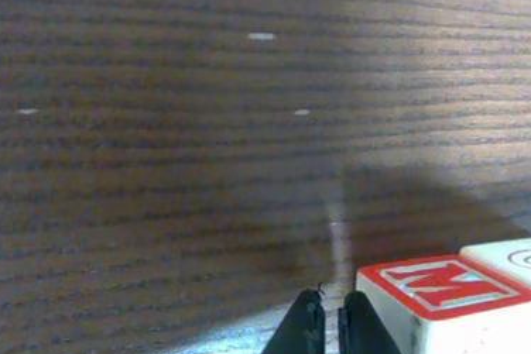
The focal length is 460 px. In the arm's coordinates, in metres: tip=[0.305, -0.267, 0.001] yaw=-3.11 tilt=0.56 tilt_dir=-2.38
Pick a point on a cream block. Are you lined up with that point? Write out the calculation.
Cream block: at (499, 309)
Where the gripper would land: (308, 295)
Offset right in the picture: about 0.026 m
Offset up in the picture: about 0.005 m (as if seen from straight overhead; perspective puts the point's pixel below the landing spot)
Picture right, in the arm's axes = (cos(yaw), sin(yaw)) = (cos(-3.11), sin(-3.11)) = (-1.000, -0.032)
Picture up, in the arm's axes = (-sin(yaw), cos(yaw)) = (0.032, -1.000)
Move = offset right * picture right + offset up * picture up = 0.026 * (-1.000, -0.032) + 0.005 * (0.032, -1.000) = (-0.026, -0.006) m
New position = tip + move = (0.305, -0.267) + (-0.026, -0.006) = (0.279, -0.273) m
Distance to move = sqrt((-0.026)^2 + (-0.006)^2) = 0.027 m
Lined up (within 0.02 m)? 0.027 >= 0.02, so no
